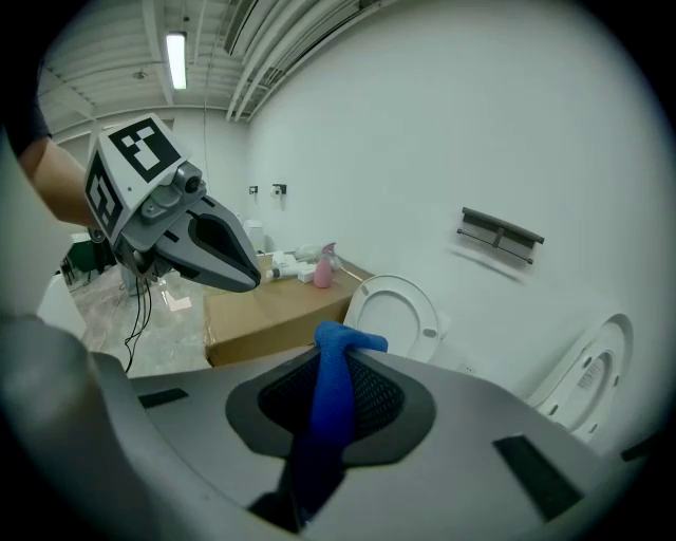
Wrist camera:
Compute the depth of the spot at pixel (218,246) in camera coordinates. 15.5 cm.
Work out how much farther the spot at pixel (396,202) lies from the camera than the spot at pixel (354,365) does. 62.7 cm.
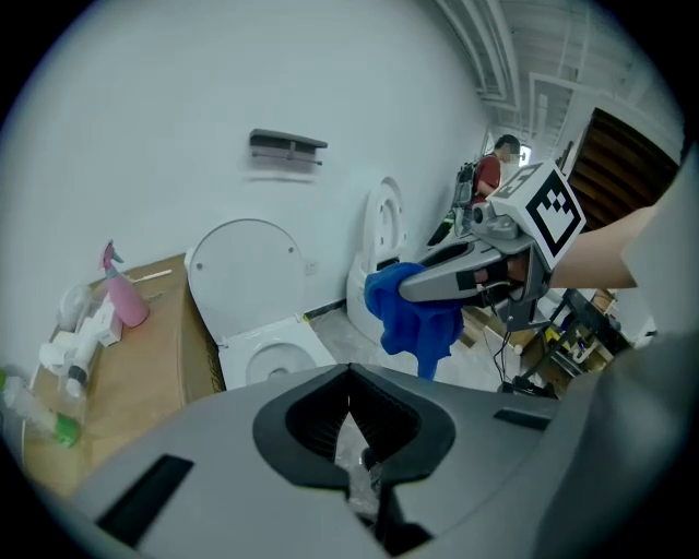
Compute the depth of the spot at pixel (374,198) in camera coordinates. 84.3 cm.
